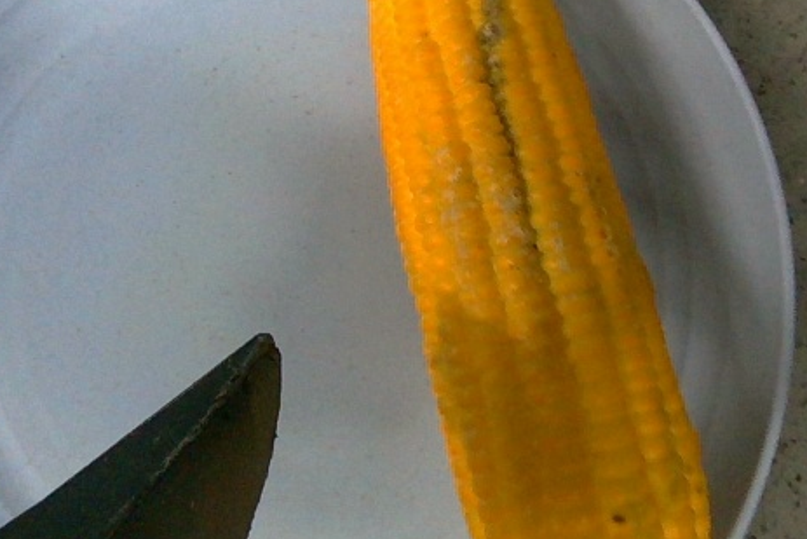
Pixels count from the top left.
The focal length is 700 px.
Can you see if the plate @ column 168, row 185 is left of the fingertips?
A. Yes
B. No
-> A
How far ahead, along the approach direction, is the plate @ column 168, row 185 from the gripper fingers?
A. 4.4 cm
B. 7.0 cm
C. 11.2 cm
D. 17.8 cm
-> B
